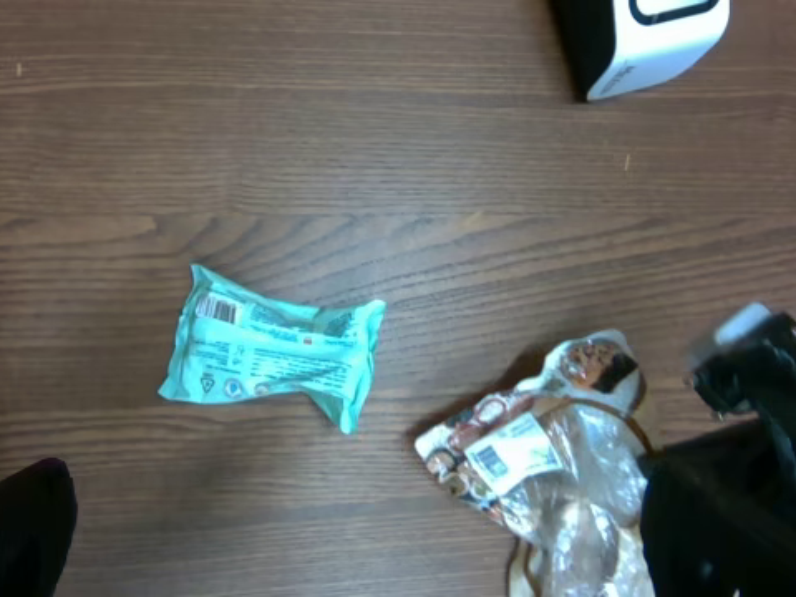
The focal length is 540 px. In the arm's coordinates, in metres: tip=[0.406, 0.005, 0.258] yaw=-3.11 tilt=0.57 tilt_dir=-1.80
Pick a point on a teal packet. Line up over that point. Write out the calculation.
Teal packet: pixel (261, 347)
Spot straight below the gripper: (286, 392)
Gap right in the image ≈ -0.016 m
Gap up in the image ≈ 0.027 m
Image right, in the arm's axes = (cos(yaw), sin(yaw)) = (cos(-3.11), sin(-3.11)) = (-1.000, -0.032)
Image up, in the arm's axes = (-sin(yaw), cos(yaw)) = (0.032, -1.000)
Move = gap right × image right + gap up × image up = -0.016 × (-1.000, -0.032) + 0.027 × (0.032, -1.000) = (0.017, -0.026) m
Goal = tip + move = (0.406, 0.005) + (0.017, -0.026) = (0.423, -0.021) m
Distance to move = √(0.017² + (-0.026)²) = 0.031 m
Lined up to begin with (within 0.02 m)? 0.031 ≥ 0.02, so no
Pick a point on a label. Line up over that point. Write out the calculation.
Label: pixel (511, 455)
Spot straight below the gripper: (286, 392)
Gap right in the image ≈ 0.145 m
Gap up in the image ≈ -0.042 m
Image right, in the arm's axes = (cos(yaw), sin(yaw)) = (cos(-3.11), sin(-3.11)) = (-1.000, -0.032)
Image up, in the arm's axes = (-sin(yaw), cos(yaw)) = (0.032, -1.000)
Move = gap right × image right + gap up × image up = 0.145 × (-1.000, -0.032) + (-0.042) × (0.032, -1.000) = (-0.146, 0.037) m
Goal = tip + move = (0.406, 0.005) + (-0.146, 0.037) = (0.260, 0.042) m
Distance to move = √((-0.146)² + 0.037²) = 0.151 m
Lined up to begin with (within 0.02 m)? 0.151 ≥ 0.02, so no
